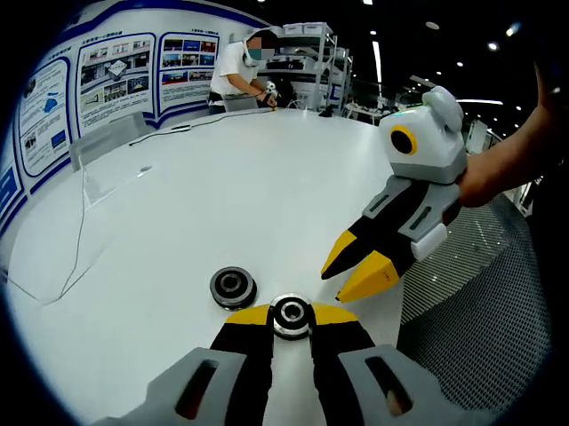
Input: Estimate depth: the surface at column 253, row 146. Reply in plain English.
Output: From the viewpoint of this photo, the surface at column 253, row 146 is 52.1 centimeters away.
Input: distance from camera to the surface at column 238, row 185? Reply in plain English.
Output: The distance from the camera to the surface at column 238, row 185 is 33.5 centimeters.
Input: How much distance separates the camera from the surface at column 379, row 184? Reply in plain English.
Output: The camera is separated from the surface at column 379, row 184 by 39.9 centimeters.
Input: Of the two, the surface at column 421, row 86 and the surface at column 207, row 345, which is closest to the camera? Reply in plain English.
Output: For the surface at column 421, row 86 versus the surface at column 207, row 345, closer to the camera is the surface at column 207, row 345.
Input: Has the surface at column 299, row 127 got more than 200 centimeters of space between it and the camera? Reply YES or NO.
Output: NO
Input: How much distance separates the camera from the surface at column 189, row 322? Reply in plain English.
Output: The depth of the surface at column 189, row 322 is 13.9 centimeters.
